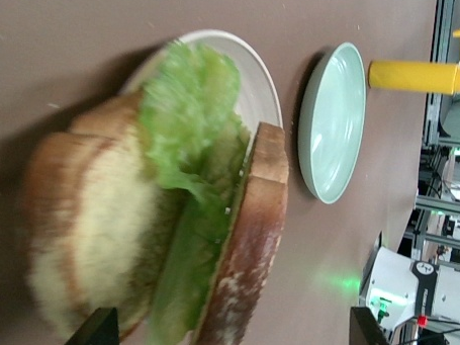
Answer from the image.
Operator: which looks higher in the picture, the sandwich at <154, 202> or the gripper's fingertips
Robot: the sandwich at <154, 202>
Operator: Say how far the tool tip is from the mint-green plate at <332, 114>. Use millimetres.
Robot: 396 mm
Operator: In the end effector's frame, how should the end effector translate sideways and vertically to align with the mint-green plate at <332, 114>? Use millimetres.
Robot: right 106 mm, then up 100 mm
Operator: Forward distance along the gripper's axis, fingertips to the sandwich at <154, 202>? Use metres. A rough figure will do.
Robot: 0.02 m
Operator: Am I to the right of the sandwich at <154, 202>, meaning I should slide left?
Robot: yes
